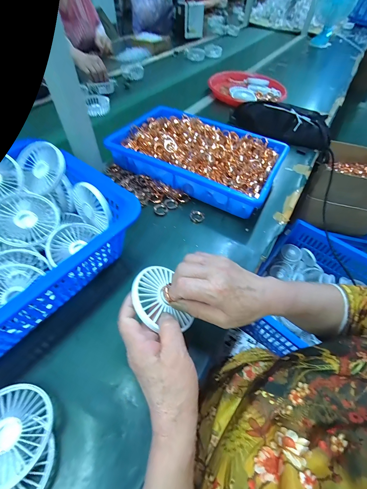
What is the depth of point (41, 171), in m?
0.354
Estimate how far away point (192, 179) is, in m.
0.482
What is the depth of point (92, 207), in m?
0.349
